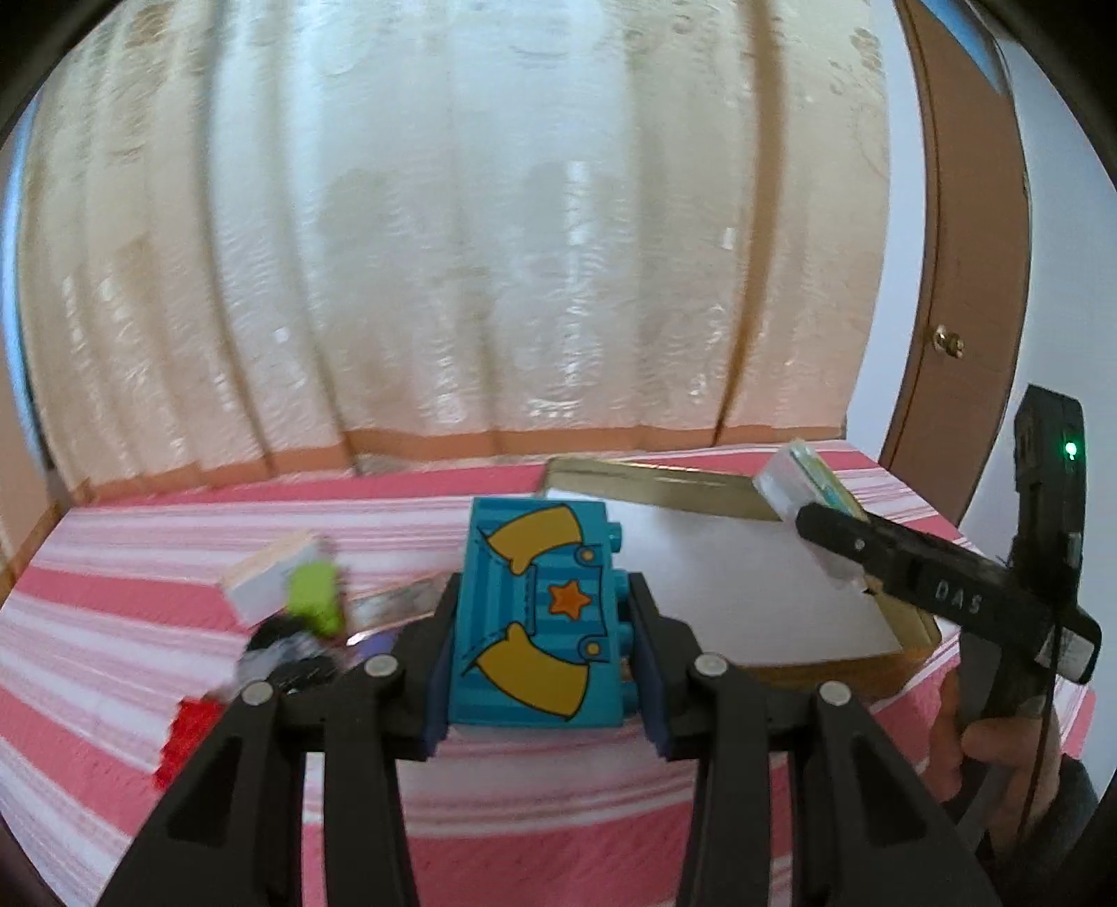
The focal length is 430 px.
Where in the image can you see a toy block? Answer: (535,615)
